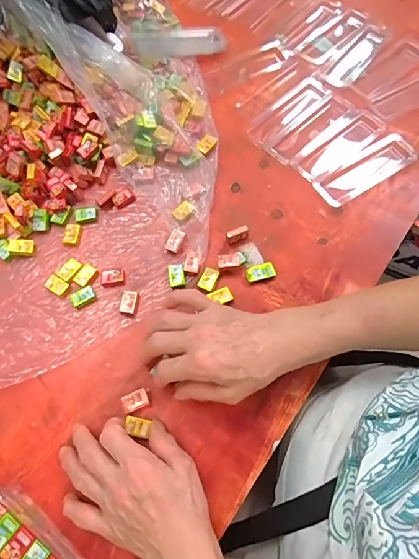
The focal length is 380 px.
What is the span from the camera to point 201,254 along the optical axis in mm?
429

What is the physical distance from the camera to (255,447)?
36.4 centimetres

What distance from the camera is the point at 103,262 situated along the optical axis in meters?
0.441

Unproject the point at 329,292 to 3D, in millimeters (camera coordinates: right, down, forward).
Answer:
(133, 15, 422)

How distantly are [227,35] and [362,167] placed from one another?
0.289 m

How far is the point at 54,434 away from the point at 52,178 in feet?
0.958

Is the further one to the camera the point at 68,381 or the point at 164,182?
the point at 164,182

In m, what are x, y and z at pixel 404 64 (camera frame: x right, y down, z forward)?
(0.289, -0.320, 0.563)

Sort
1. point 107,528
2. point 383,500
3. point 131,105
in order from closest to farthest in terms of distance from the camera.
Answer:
point 383,500 < point 107,528 < point 131,105

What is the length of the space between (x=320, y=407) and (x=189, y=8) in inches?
24.18

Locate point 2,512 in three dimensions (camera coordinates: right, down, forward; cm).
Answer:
(-17.3, 19.5, 31.6)

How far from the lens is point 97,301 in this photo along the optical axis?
42.4 cm

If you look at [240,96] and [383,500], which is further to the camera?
[240,96]

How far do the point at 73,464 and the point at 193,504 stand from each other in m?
0.113

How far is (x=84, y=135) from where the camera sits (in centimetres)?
48.2

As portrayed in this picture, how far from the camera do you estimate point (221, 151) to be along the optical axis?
49.1 cm

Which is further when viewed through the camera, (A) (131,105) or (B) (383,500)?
(A) (131,105)

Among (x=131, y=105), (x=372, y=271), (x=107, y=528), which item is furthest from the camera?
(x=131, y=105)

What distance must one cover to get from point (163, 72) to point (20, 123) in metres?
0.198

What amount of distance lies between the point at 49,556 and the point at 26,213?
1.130 feet

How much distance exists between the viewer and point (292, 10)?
0.626 m

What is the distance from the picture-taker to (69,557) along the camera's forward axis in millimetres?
317

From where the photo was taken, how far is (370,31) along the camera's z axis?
55.3cm
